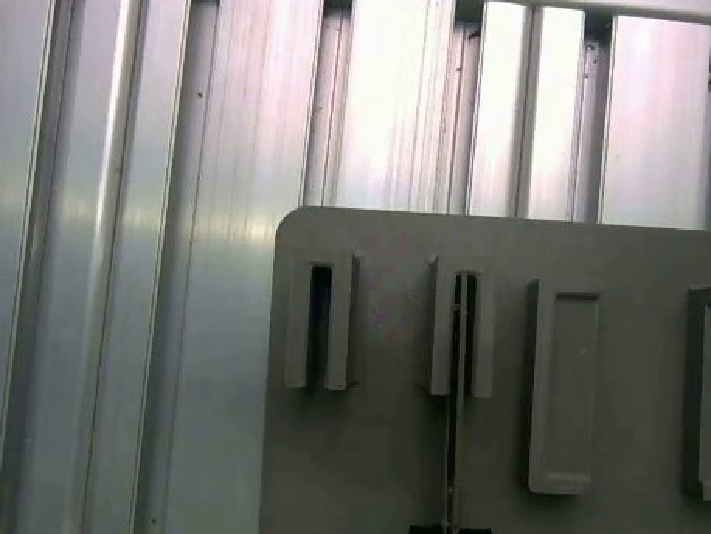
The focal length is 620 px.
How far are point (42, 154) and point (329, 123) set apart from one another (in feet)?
0.282

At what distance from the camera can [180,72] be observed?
195 mm

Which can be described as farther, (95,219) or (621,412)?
(95,219)

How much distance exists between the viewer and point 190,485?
179mm

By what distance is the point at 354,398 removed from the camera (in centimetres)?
17.3

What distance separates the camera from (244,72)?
0.193 m

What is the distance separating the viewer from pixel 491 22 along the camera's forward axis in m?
0.190

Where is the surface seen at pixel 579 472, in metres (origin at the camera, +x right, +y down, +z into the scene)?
(0.061, 0.056, 0.159)

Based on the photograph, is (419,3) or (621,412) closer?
(621,412)

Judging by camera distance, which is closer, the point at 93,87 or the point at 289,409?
the point at 289,409

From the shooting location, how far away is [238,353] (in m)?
0.182

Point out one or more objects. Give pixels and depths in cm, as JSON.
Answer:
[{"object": "fixture plate", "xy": [364, 460], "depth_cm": 17.1}]

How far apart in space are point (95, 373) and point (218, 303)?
4.1cm

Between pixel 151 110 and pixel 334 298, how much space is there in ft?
0.278

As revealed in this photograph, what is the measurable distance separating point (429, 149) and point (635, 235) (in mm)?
66

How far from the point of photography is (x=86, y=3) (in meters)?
0.198

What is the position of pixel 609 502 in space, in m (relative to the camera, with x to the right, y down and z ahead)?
(0.072, 0.067, 0.165)

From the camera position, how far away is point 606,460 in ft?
0.544
